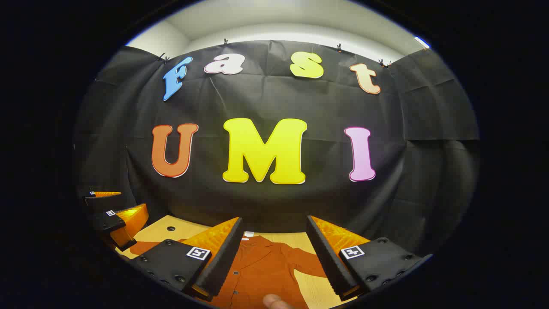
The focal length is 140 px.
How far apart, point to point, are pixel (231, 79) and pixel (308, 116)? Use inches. Straight line: 18.0 in.
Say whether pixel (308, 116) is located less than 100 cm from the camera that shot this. yes
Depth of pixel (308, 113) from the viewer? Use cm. I'd estimate 61.9 cm.
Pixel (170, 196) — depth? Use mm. Estimated at 567 mm.
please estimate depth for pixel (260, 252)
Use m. It's roughly 0.465 m from the lens.
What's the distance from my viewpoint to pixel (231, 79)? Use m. Its depth is about 0.582 m.
